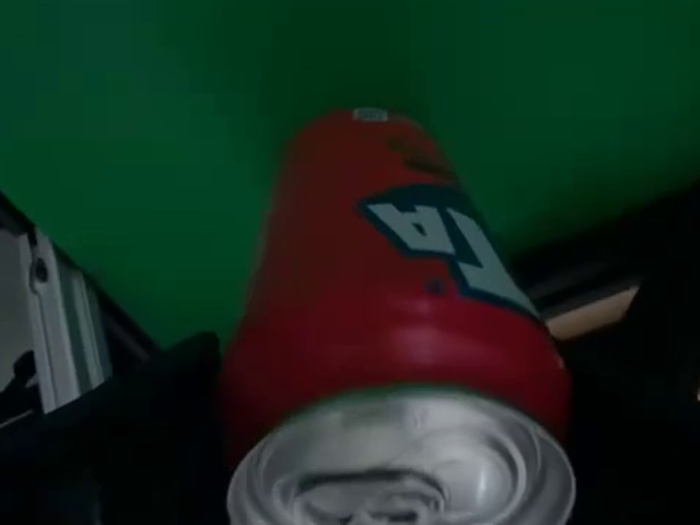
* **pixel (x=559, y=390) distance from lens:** 8.0 cm.
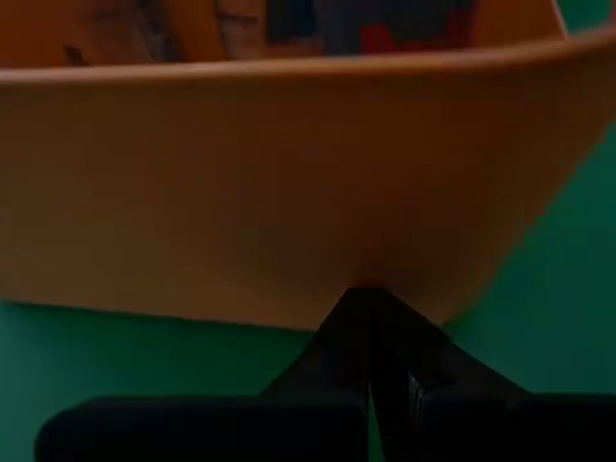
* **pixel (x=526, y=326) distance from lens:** 14.6 cm.
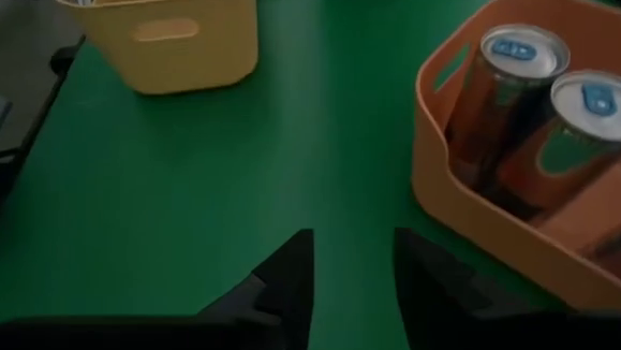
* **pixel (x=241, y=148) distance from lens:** 35.7 cm.
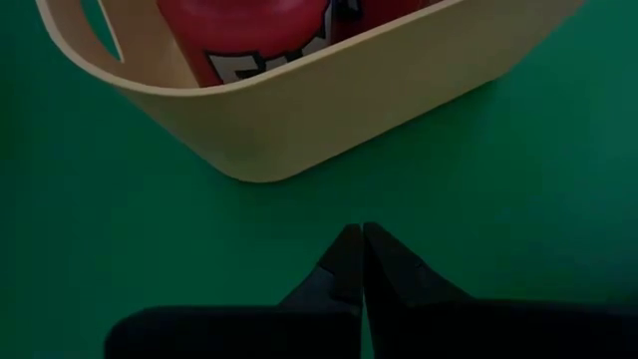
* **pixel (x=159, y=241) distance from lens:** 19.1 cm.
